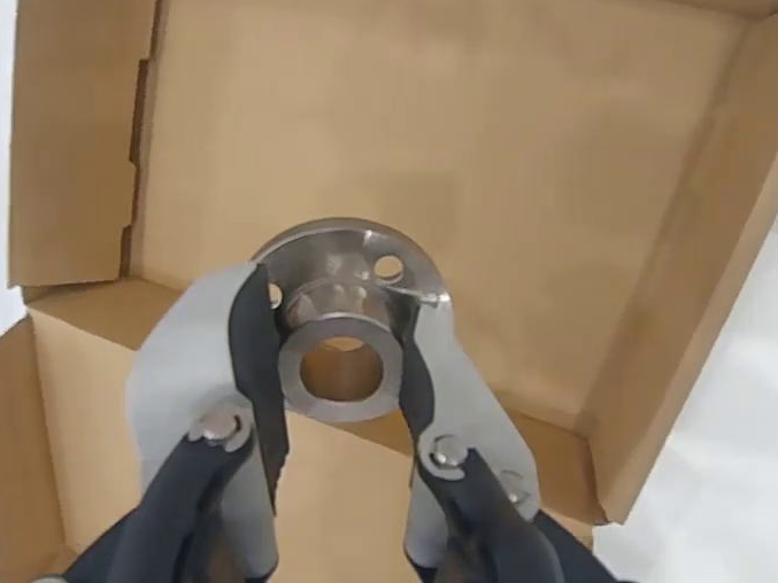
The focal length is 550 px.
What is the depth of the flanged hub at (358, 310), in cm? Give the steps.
Actual size ≈ 5.0 cm
Edges: (339, 219), (381, 416)
Size in pixels = √((381 − 339)² + (416 − 219)²) = 201 px
Distance = focal length × actual size ÷ size in pixels = 550 × 5.0 ÷ 201 = 13.7 cm
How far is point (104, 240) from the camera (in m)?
0.320
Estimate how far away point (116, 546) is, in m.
0.083
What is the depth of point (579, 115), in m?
0.241
